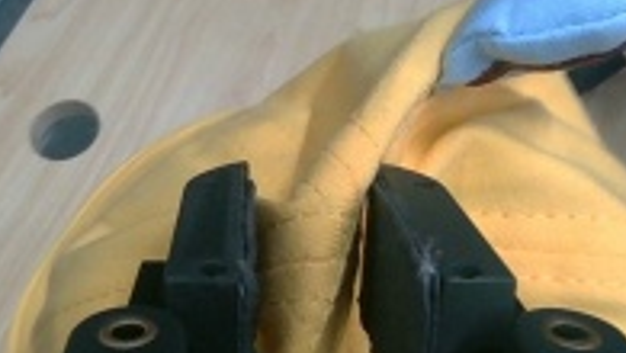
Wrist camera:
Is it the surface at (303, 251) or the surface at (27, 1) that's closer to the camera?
The surface at (303, 251)
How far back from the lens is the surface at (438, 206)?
3.7 in
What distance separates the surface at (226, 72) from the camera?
19.4 in
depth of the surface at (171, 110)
18.8 in
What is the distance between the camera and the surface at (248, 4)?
20.6 in
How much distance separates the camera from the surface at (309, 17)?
20.3 in
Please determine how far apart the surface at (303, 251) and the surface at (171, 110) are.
15.7 in
